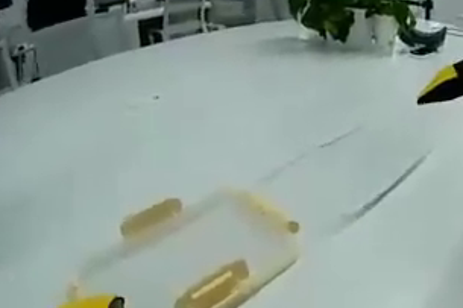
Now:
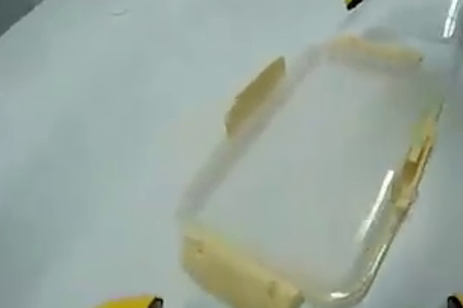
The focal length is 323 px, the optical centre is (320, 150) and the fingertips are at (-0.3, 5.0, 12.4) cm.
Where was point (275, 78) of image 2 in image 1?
[169, 211]
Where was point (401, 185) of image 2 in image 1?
out of view
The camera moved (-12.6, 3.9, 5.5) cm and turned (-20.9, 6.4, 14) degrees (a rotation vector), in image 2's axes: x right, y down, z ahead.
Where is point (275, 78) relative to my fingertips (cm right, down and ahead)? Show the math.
In image 1: (169, 211)
Lens distortion: too large to triangulate
Depth by eye: about 20.1 cm
Right of the camera: about -2.9 cm
Down from the camera: about -4.6 cm
Offset = (right, down, depth) - fingertips = (-2.9, -4.6, 20.1) - (-0.3, 5.0, 12.4) = (-2.6, -9.6, 7.7) cm
Between the fingers? no
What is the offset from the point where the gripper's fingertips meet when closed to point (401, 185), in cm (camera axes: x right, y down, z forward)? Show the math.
In image 1: out of view, so can't triangulate
Depth by eye: about 14.9 cm
Right of the camera = (x - centre x) * depth / focal length = (401 - 320) * 14.9 / 323 = 3.7 cm
Down from the camera = (y - centre y) * depth / focal length = (185 - 150) * 14.9 / 323 = 1.6 cm
Offset = (right, down, depth) - fingertips = (3.7, 1.6, 14.9) - (-0.3, 5.0, 12.4) = (4.0, -3.4, 2.5) cm
Between the fingers? no
